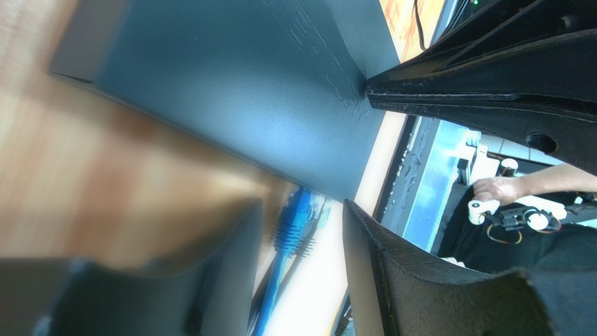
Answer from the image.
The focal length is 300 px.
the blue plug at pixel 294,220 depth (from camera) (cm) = 16
